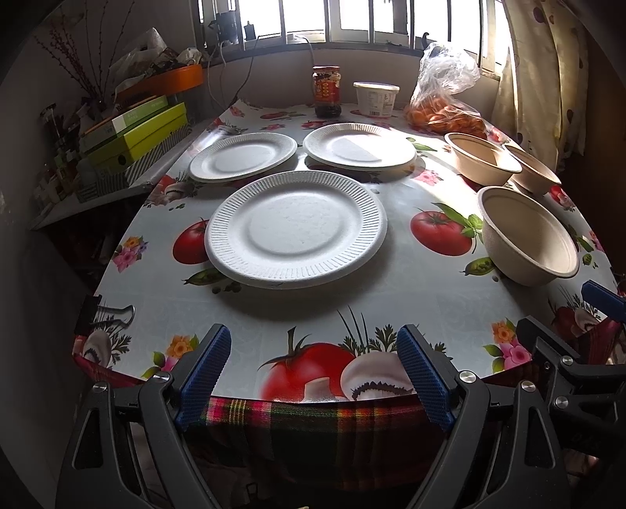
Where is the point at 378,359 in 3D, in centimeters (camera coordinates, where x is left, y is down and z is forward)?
(-4.3, 6.2, 14.2)

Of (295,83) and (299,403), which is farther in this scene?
(295,83)

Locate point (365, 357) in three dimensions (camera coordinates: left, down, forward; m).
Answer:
(-0.035, 0.061, 0.144)

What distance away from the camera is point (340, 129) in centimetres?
38.3

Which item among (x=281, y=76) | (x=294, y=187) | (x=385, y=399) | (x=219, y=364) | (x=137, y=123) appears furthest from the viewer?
(x=281, y=76)

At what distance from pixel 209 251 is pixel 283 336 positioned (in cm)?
10.3

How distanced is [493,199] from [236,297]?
10.69 inches

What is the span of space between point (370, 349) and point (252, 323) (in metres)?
0.084

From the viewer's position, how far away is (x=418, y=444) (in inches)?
4.07

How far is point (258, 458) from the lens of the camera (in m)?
0.112

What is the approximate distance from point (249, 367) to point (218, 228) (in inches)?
5.59

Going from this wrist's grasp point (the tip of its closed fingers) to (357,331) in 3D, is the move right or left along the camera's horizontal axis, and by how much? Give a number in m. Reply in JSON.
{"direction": "right", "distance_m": 0.032}

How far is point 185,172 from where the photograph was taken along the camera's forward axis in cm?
34.8

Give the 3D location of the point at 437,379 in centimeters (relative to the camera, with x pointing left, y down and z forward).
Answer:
(-4.5, 4.1, 7.0)

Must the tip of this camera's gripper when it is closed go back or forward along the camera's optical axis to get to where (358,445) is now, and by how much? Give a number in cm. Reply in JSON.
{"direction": "back", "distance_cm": 2.3}

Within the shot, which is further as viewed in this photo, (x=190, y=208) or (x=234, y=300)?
(x=190, y=208)

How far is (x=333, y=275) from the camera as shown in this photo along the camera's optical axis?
177 mm

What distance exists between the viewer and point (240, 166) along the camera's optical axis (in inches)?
13.11

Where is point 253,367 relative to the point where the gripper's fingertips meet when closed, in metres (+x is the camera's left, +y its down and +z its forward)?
(0.038, 0.033, 0.012)

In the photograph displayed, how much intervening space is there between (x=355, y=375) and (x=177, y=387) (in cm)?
10.5

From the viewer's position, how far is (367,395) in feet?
0.407

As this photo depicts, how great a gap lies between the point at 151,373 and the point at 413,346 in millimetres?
177

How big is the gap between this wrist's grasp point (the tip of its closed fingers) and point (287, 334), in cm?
3.6

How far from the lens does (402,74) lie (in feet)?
1.860

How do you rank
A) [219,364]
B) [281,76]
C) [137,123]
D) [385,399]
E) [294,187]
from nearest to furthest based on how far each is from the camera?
1. [219,364]
2. [385,399]
3. [294,187]
4. [137,123]
5. [281,76]

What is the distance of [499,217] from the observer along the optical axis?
0.663 ft
